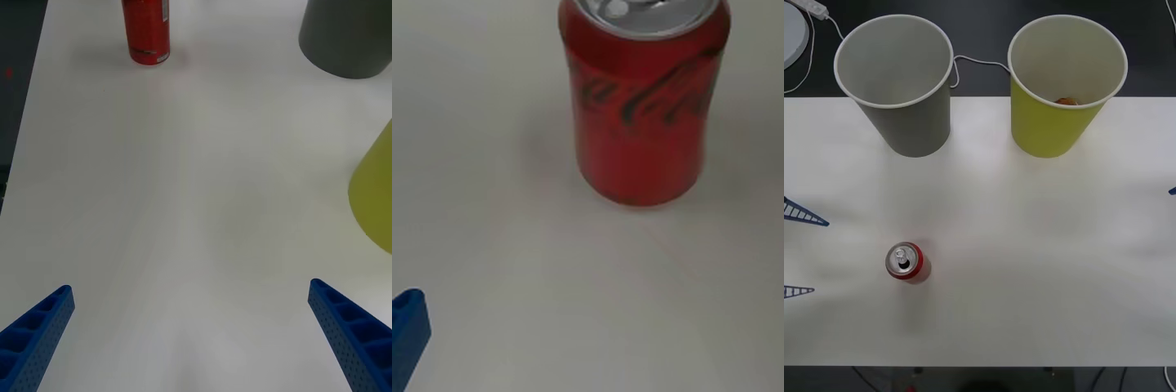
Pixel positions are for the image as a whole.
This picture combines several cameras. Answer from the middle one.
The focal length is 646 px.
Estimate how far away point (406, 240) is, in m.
0.303
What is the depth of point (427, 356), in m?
0.274
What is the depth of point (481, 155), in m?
0.331
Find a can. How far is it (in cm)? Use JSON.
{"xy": [643, 69], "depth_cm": 22.6}
